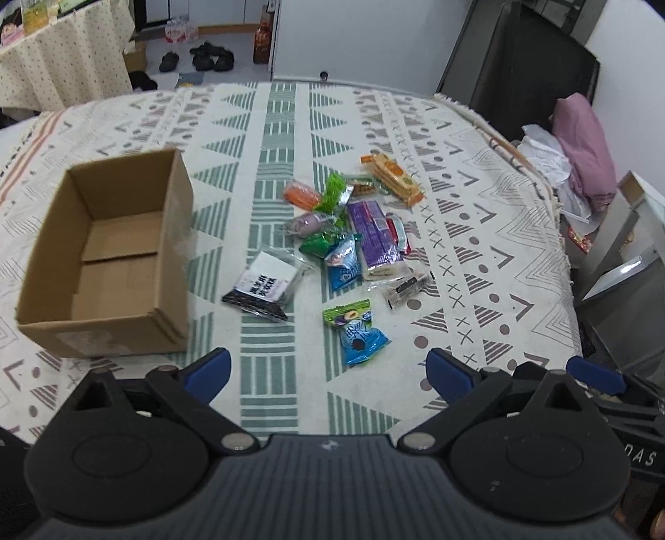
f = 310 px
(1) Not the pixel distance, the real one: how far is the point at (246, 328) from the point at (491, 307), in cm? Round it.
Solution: Somewhere around 29 centimeters.
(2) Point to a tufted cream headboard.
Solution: This image doesn't seem to have a tufted cream headboard in it.
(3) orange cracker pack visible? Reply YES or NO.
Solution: YES
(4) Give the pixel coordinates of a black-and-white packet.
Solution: (263, 286)
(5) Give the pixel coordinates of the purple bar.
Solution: (373, 236)
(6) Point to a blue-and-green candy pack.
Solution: (355, 332)
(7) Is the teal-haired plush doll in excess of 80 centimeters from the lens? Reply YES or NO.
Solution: I can't tell, because I don't see any teal-haired plush doll.
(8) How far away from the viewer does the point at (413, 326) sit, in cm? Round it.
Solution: Somewhere near 32 centimeters.
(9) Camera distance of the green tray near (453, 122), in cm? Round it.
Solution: I can't tell, because I don't see any green tray.
